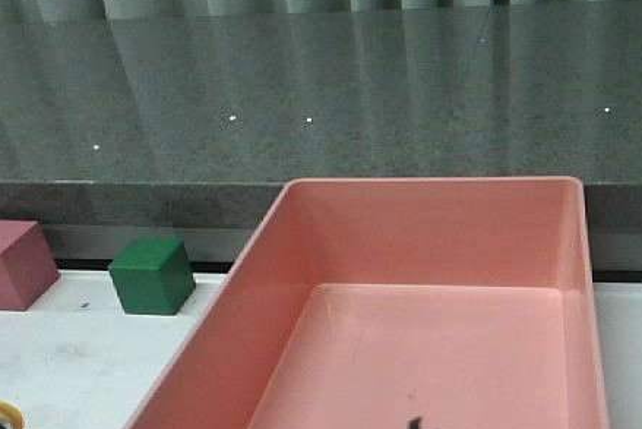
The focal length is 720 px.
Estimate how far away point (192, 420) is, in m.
0.425
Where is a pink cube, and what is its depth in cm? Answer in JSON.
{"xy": [0, 262], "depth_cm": 63.0}
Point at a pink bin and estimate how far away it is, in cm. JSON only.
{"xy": [383, 302], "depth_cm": 61.8}
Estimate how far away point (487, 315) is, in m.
0.591
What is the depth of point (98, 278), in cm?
69.5
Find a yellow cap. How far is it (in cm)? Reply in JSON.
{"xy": [0, 409], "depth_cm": 50.2}
